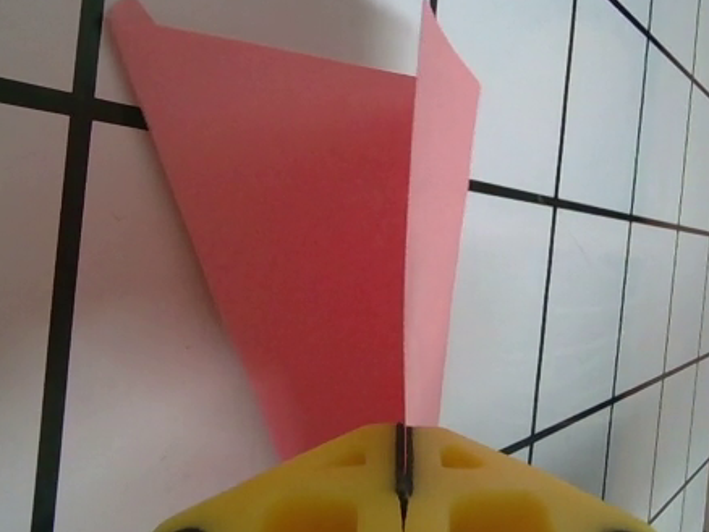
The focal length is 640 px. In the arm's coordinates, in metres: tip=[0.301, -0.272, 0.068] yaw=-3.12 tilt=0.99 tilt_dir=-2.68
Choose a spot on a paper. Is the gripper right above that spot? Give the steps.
Paper: at (318, 172)
Spot straight below the gripper: (166, 378)
Error right in the picture ≈ 0.033 m
Error up in the picture ≈ 0.041 m
Picture right, in the arm's axes = (cos(yaw), sin(yaw)) = (cos(-3.12), sin(-3.12)) = (-1.000, -0.022)
Picture up, in the arm's axes = (-sin(yaw), cos(yaw)) = (0.022, -1.000)
Move = error right * picture right + error up * picture up = 0.033 * (-1.000, -0.022) + 0.041 * (0.022, -1.000) = (-0.032, -0.042) m
New position = tip + move = (0.301, -0.272) + (-0.032, -0.042) = (0.269, -0.314) m
Length of the move = sqrt((-0.032)^2 + (-0.042)^2) = 0.053 m
Lined up (within 0.02 m)? 0.053 >= 0.02, so no
